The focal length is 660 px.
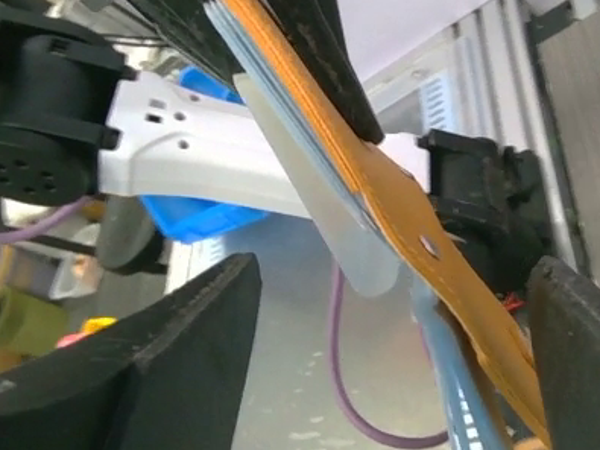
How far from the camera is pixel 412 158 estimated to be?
417 mm

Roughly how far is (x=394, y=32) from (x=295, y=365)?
1.242ft

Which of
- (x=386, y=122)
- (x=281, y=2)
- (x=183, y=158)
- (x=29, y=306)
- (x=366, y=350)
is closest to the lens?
(x=281, y=2)

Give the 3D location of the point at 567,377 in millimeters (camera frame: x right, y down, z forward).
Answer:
(46, 27, 109)

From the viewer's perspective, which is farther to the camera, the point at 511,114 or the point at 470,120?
the point at 470,120

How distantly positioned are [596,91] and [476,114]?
127 mm

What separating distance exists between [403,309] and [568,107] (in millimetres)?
234

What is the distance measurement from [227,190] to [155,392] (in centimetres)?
32.0

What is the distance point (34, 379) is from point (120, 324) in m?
0.02

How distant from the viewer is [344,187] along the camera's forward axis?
12.8 centimetres

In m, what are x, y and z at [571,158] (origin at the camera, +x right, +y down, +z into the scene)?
(0.226, -0.055, 0.517)

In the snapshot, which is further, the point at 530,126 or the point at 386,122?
the point at 386,122

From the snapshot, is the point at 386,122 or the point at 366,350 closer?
the point at 366,350

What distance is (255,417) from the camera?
705 mm

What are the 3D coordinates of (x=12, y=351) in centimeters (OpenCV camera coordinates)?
(-135.6, 60.3, 343.4)

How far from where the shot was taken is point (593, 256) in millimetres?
471

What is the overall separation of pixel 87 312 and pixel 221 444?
3216 mm

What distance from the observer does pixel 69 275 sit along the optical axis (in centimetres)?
338.5

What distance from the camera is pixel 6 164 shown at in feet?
1.22

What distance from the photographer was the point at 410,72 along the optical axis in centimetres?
73.1

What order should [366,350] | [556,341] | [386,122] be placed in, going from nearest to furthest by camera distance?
[556,341]
[366,350]
[386,122]

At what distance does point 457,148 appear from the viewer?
0.43 meters

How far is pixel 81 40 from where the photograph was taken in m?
0.40
